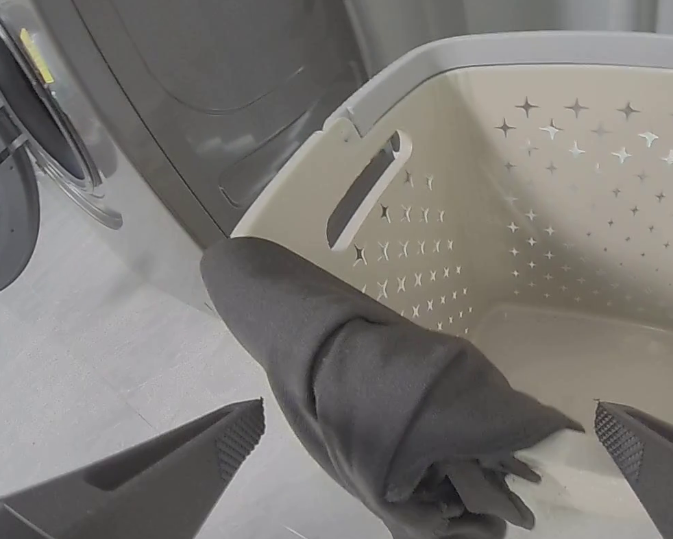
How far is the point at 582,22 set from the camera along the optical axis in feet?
1.329

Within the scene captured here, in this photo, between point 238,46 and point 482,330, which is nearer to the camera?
point 238,46

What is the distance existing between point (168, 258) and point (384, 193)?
1.211 ft

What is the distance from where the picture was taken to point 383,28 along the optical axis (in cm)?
58.1

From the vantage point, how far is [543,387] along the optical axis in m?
0.371

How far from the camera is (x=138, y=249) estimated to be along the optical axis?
585 millimetres

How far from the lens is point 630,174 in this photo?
21.6 cm

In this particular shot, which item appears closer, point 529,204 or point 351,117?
point 351,117

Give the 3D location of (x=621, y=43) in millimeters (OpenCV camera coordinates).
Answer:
(188, -154, 161)

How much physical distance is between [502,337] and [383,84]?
35.2 cm

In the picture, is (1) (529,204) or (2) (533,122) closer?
(2) (533,122)

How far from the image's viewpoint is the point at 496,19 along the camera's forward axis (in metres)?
0.472

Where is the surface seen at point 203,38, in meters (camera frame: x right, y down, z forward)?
(-0.145, -0.225, 0.314)

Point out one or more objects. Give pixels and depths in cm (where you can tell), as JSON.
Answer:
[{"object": "garment", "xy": [381, 399]}, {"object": "basket", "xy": [642, 51], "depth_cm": 15.5}]

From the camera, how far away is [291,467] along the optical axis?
17.84 inches

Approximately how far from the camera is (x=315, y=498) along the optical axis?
1.360 feet

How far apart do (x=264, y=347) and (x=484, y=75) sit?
245 mm

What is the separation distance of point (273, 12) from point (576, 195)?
0.397 meters
